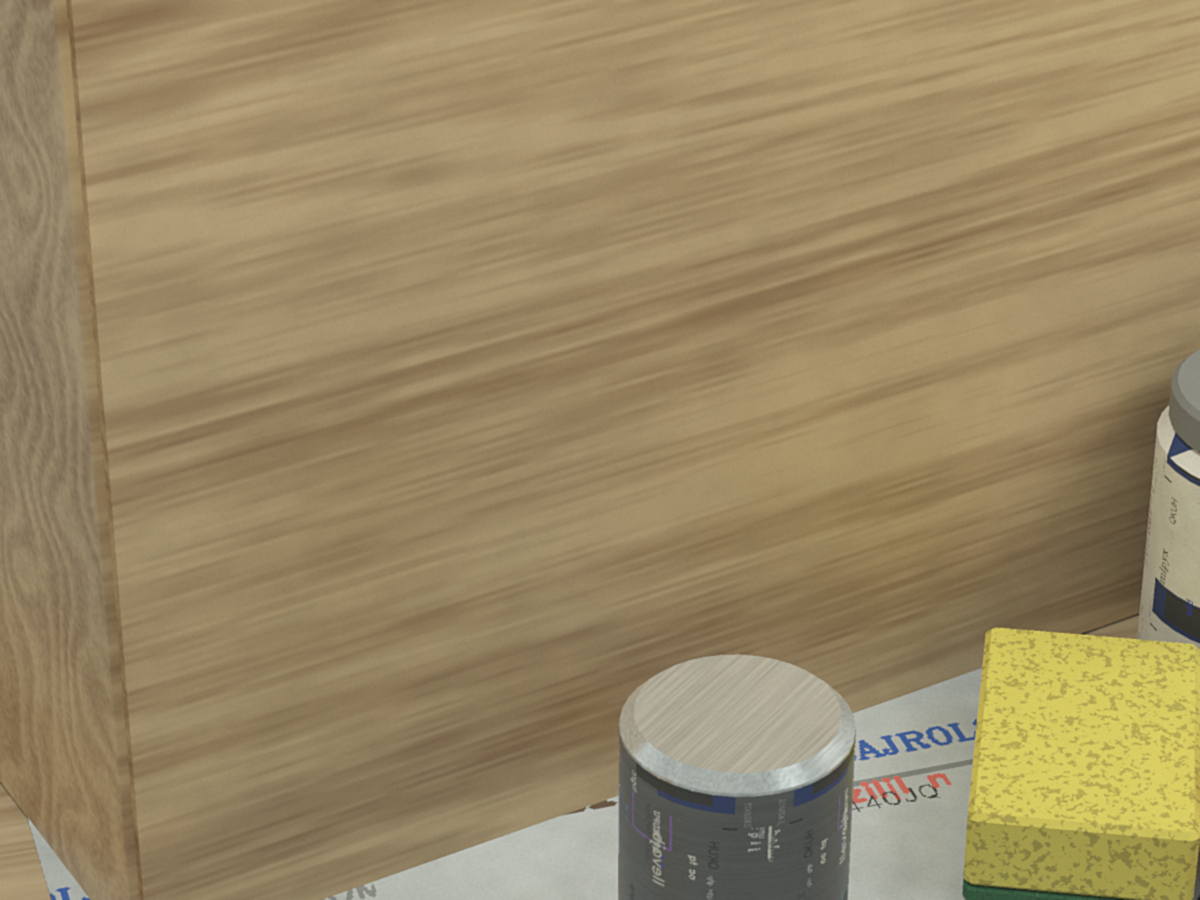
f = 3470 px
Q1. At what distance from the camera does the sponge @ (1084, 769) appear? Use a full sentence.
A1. From the viewpoint of this photo, the sponge @ (1084, 769) is 109.5 centimetres away.

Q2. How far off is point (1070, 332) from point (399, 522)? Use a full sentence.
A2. Going straight from point (399, 522) to point (1070, 332) covers 25.2 centimetres.

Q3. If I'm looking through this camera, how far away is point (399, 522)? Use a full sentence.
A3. Point (399, 522) is at a depth of 104.0 centimetres.

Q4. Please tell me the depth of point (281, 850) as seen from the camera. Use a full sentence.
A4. Measured from the camera, point (281, 850) is 107.3 centimetres away.

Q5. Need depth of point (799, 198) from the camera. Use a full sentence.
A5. In camera coordinates, point (799, 198) has a depth of 106.6 centimetres.

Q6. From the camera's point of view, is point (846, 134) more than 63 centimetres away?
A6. Yes.

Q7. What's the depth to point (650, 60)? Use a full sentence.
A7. From where the picture was taken, point (650, 60) is about 101.2 centimetres away.

